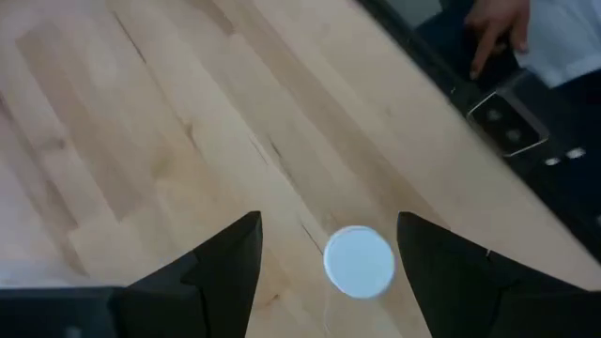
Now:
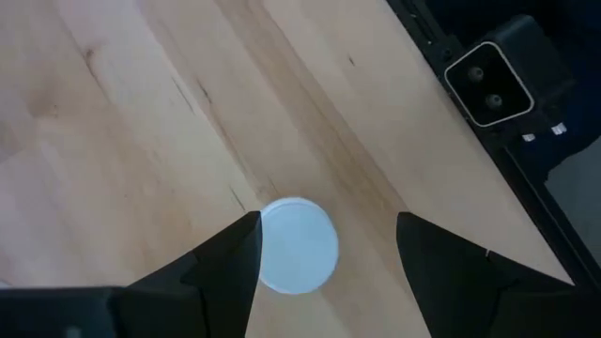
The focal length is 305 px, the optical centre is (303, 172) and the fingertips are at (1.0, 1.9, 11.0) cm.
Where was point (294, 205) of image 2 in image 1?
[353, 231]
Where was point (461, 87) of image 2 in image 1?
[486, 124]
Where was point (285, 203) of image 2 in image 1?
[346, 230]
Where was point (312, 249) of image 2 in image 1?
[373, 262]
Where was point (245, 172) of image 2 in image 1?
[311, 209]
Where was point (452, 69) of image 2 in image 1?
[474, 111]
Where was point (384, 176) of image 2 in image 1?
[428, 204]
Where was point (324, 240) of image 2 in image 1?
[381, 258]
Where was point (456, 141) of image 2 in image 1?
[489, 169]
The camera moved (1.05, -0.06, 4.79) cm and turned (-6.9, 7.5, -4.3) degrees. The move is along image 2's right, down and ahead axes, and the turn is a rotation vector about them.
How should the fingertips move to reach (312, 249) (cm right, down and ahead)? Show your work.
In image 1: (373, 262)
Lens distortion: small
Corrected for the turn = (373, 262) rotated by (6.9, -7.5, 4.3) degrees = (325, 225)
Parallax in y = 225 - 249 = -24 px
Pixels from centre = 225 - 172 = 53 px
Depth = (focal length × move down - pixels from centre × move ahead) / parallax = (305 × (-0.06) - 53 × 4.79) / (-24) = (-18.3 - 253.87) / (-24) = -272.17 / (-24) = 11.3 cm
Right of the camera = (x - centre x) × depth / focal length = (312 - 303) × 11.3 / 305 = 0.3 cm
Down from the camera = (y - centre y) × depth / focal length = (249 - 172) × 11.3 / 305 = 2.9 cm
From the fingertips = (right, down, depth) - fingertips = (0.3, 2.9, 11.3) - (1.0, 1.9, 11.0) = (-0.7, 1.0, 0.3) cm
If I closed now, would that point be between the fingertips? maybe
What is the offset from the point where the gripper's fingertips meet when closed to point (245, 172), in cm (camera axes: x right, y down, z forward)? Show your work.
In image 1: (311, 209)
Lens distortion: small
Corrected for the turn = (311, 209) rotated by (6.9, -7.5, 4.3) degrees = (270, 171)
Parallax in x = 270 - 245 = 25 px
Pixels from centre = 270 - 303 = -33 px
Depth = (focal length × move right - pixels from centre × move ahead) / parallax = (305 × 1.05 - (-33) × 4.79) / 25 = (320.25 - (-158.07)) / 25 = 478.32 / 25 = 19.1 cm
Right of the camera = (x - centre x) × depth / focal length = (245 - 303) × 19.1 / 305 = -3.6 cm
Down from the camera = (y - centre y) × depth / focal length = (172 - 172) × 19.1 / 305 = 0.0 cm
From the fingertips = (right, down, depth) - fingertips = (-3.6, 0.0, 19.1) - (1.0, 1.9, 11.0) = (-4.6, -1.9, 8.1) cm
If I closed now, would that point be between the fingertips? no
